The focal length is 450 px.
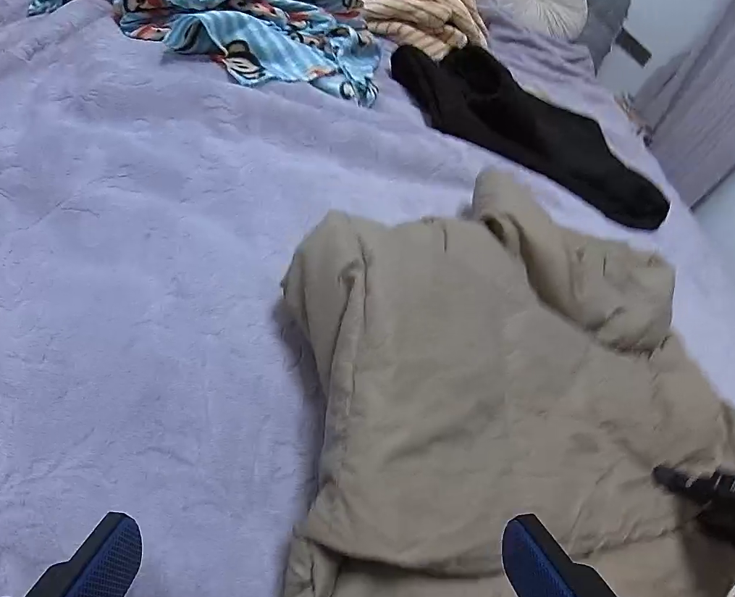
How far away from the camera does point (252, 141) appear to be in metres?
0.331

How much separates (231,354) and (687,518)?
356mm

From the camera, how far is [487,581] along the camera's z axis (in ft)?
0.580

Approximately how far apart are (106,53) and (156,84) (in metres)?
0.116

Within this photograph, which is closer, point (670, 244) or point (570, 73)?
point (670, 244)

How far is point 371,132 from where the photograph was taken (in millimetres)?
393

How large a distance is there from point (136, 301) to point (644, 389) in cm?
35.2

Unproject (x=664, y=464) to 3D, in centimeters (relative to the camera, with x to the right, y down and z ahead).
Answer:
(22.2, 10.6, 25.8)

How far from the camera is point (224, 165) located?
0.302 m

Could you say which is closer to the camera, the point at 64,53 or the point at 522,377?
the point at 522,377

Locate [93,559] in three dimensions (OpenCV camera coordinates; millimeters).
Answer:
(-59, 54, 71)

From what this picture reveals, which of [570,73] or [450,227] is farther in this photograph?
[570,73]

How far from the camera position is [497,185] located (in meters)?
0.352

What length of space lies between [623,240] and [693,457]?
1.201 ft

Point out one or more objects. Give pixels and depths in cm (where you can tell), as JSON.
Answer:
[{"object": "large beige puffer jacket", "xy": [483, 401], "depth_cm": 22.5}, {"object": "lilac bed cover", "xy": [27, 256], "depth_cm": 20.3}, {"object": "black garment", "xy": [526, 126], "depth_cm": 52.9}, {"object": "blue monkey-print garment", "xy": [237, 3]}]

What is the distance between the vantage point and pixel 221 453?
0.611 ft

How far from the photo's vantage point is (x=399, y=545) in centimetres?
15.6

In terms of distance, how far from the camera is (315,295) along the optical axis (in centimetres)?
21.5
